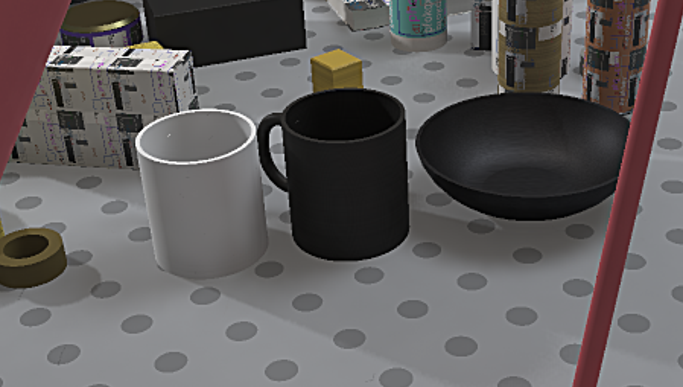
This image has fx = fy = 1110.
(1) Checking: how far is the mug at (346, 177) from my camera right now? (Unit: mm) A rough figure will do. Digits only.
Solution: 761
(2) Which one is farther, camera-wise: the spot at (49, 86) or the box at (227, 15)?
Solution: box at (227, 15)
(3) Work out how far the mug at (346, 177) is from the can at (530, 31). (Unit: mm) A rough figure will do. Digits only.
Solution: 236
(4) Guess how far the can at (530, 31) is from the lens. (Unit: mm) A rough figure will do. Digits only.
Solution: 896
